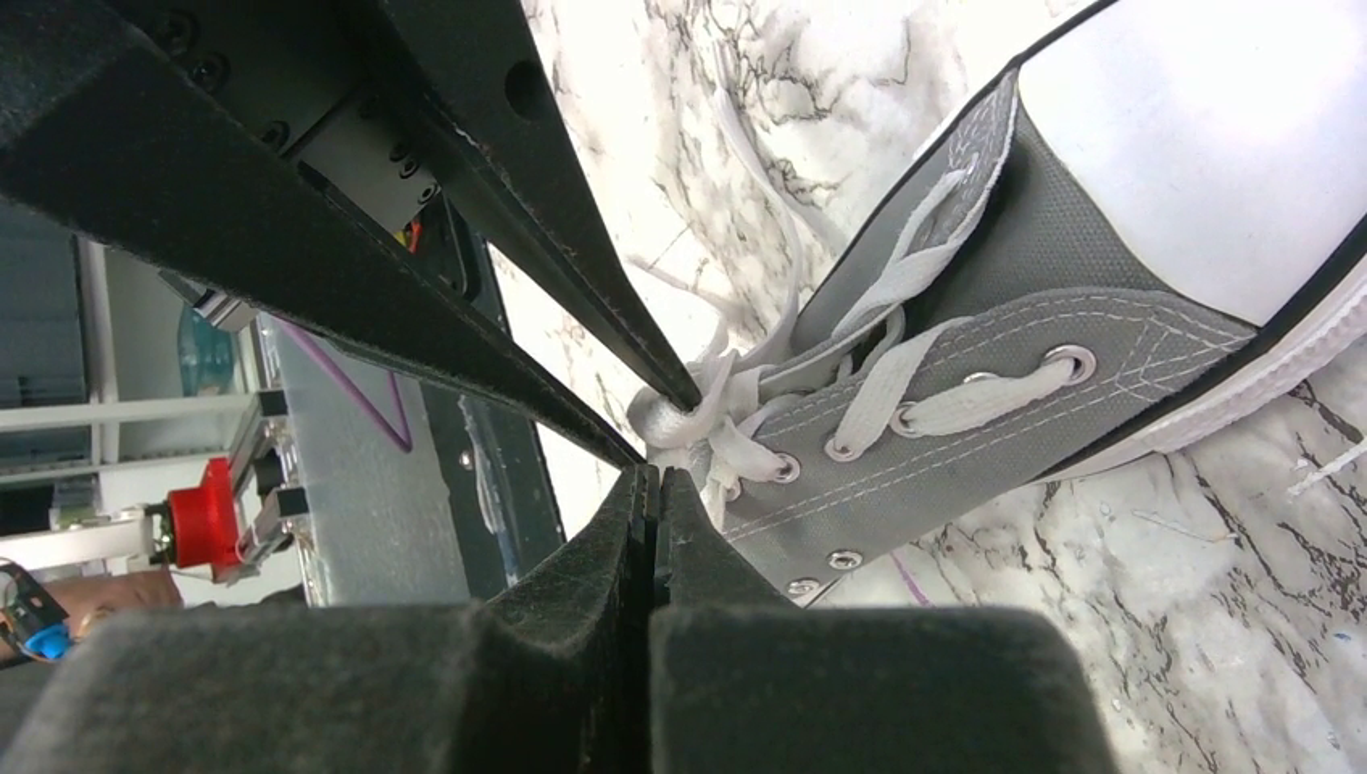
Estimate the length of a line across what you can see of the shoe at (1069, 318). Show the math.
True size: about 8.6 cm
Edges: (940, 134), (1162, 451)
Size in pixels = sqrt((1162 - 940)^2 + (451 - 134)^2) = 387 px
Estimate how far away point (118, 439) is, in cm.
184.6
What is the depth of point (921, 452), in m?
0.154
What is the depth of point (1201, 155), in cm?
11.6
